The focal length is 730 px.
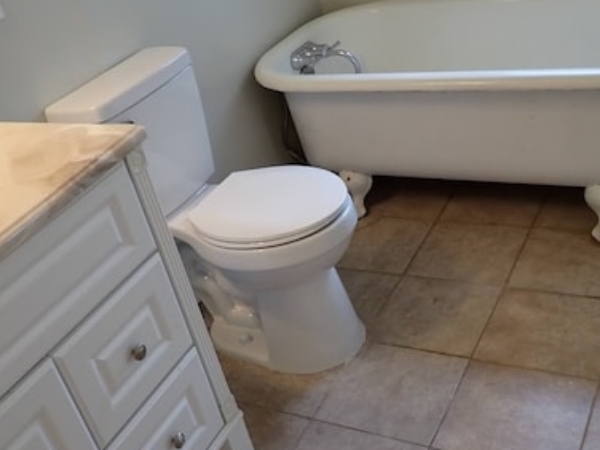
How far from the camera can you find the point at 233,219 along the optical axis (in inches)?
68.4

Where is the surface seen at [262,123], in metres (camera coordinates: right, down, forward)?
(-0.13, -0.36, 2.58)

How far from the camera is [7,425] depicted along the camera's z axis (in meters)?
1.07

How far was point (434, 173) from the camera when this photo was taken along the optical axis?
2.33 metres

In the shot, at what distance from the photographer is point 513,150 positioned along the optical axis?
2.13 meters

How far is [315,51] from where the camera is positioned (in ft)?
8.27

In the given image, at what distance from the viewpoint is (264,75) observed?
233cm

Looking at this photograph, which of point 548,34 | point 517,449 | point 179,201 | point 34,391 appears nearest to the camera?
point 34,391

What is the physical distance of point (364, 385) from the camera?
1857 millimetres

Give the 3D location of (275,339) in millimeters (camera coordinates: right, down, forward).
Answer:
(-66, 304, 1920)

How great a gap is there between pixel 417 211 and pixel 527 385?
895mm

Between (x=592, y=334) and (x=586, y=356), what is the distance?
0.28 ft

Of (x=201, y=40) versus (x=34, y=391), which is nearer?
(x=34, y=391)

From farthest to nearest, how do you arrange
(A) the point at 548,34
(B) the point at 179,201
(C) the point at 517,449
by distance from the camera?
(A) the point at 548,34
(B) the point at 179,201
(C) the point at 517,449

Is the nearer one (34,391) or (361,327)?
(34,391)

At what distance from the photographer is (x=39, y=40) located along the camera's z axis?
1691 mm

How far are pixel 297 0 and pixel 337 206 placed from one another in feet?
4.19

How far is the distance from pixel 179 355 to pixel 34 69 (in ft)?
2.53

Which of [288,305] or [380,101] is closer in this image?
[288,305]

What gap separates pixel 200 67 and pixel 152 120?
50 cm

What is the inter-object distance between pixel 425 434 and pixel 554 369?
1.21 ft

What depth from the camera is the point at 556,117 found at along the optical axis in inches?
78.5

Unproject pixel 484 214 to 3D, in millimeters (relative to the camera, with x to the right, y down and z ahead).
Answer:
(609, -33, 2419)
